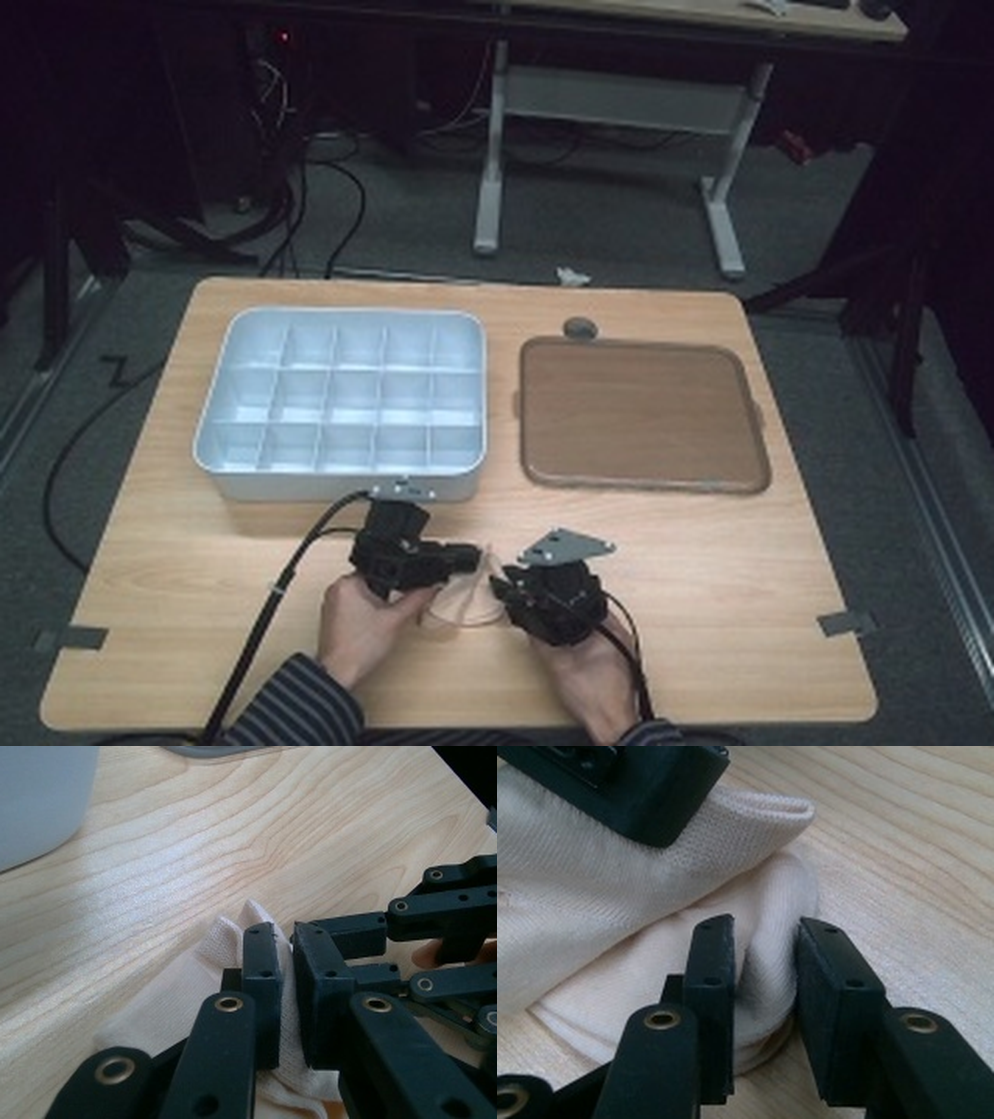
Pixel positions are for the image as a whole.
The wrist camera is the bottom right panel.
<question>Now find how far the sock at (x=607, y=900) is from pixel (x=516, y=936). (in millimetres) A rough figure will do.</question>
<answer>My estimate is 21 mm.</answer>
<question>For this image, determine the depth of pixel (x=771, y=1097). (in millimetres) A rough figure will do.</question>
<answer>Looks like 100 mm.</answer>
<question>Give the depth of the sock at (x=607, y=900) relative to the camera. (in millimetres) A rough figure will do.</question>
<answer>The camera is 92 mm from the sock at (x=607, y=900).</answer>
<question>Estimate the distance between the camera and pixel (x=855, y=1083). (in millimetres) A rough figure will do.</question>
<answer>Its depth is about 75 mm.</answer>
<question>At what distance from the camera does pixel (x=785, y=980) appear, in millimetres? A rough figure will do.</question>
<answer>It's roughly 93 mm from the lens.</answer>
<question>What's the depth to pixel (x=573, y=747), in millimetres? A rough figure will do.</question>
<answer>73 mm from the camera.</answer>
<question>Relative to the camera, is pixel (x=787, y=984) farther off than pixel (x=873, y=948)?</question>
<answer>no</answer>
